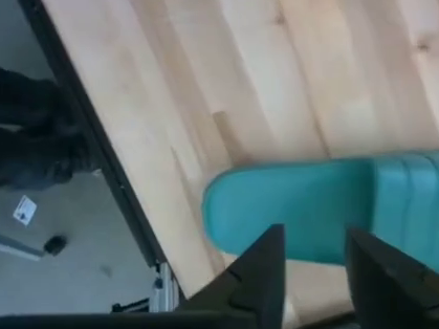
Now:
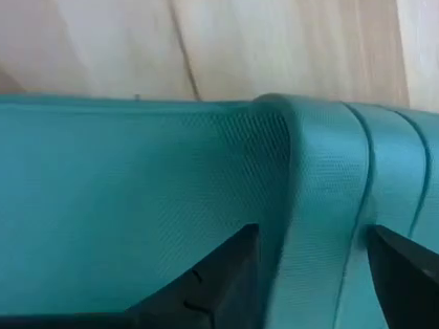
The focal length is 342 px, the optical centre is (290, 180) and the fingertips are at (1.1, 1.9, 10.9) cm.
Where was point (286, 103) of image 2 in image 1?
[370, 160]
